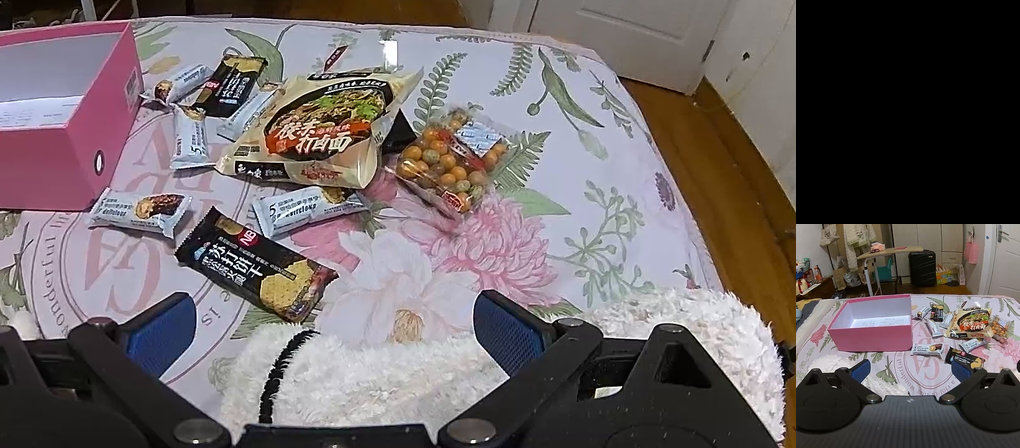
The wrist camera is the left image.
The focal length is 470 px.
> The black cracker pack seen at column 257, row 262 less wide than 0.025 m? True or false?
False.
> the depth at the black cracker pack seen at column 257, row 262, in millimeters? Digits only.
379
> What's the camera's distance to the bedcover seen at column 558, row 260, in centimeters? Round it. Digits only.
40
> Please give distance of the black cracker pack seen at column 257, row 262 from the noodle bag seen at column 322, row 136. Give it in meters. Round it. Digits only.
0.13
